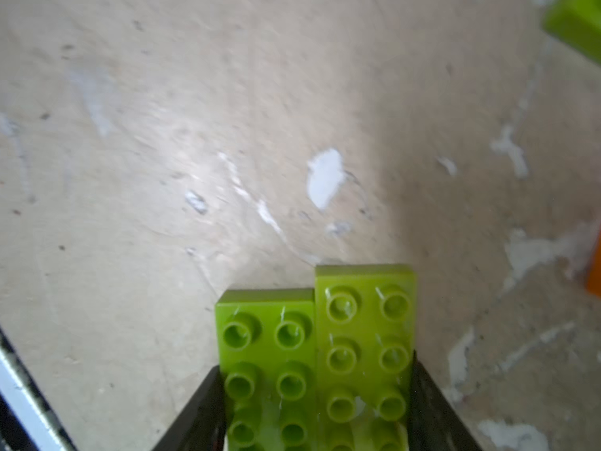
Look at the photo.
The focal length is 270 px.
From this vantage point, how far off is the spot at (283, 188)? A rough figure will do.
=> It's 9 cm away.
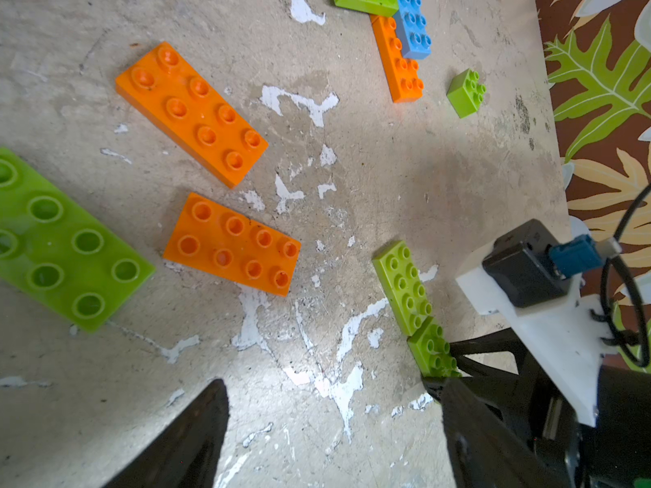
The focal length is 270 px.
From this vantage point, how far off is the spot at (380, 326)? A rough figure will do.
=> It's 21 cm away.
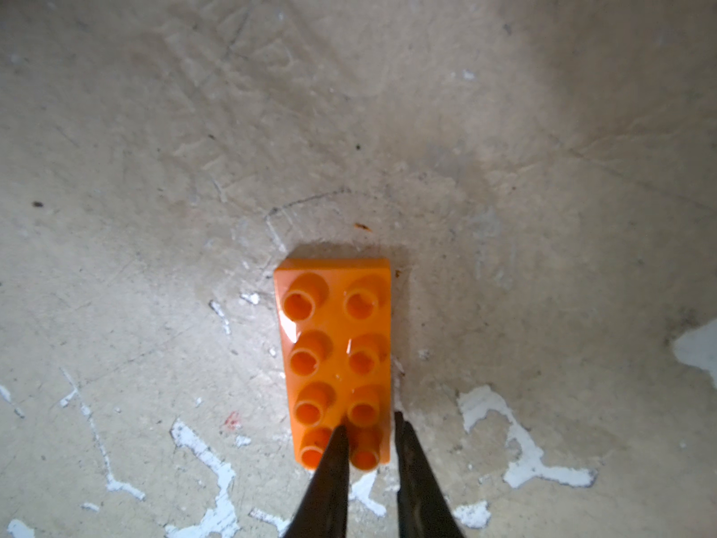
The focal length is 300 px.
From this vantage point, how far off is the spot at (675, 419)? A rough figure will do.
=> It's 10 cm away.
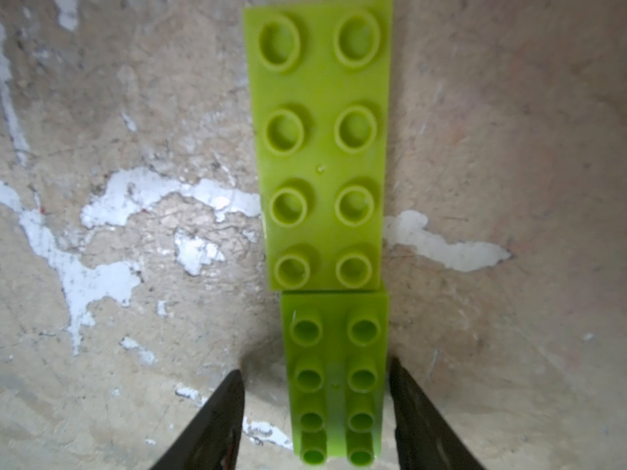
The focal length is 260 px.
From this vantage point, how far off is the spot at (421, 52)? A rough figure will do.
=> It's 6 cm away.
